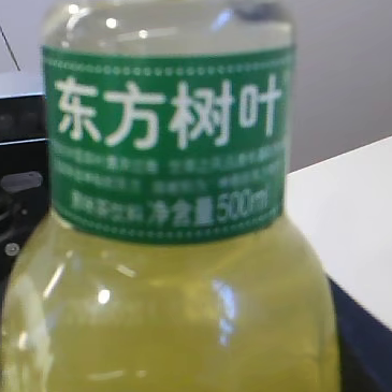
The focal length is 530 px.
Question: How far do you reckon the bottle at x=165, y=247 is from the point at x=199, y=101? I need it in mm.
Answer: Approximately 21mm.

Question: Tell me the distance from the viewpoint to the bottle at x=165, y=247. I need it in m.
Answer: Approximately 0.076m.

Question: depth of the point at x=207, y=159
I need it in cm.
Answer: Approximately 7.2cm.

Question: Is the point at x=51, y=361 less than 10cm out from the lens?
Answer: Yes.

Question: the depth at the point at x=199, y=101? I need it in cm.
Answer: Approximately 6.9cm.

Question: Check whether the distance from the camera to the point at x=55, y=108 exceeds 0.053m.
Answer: Yes.

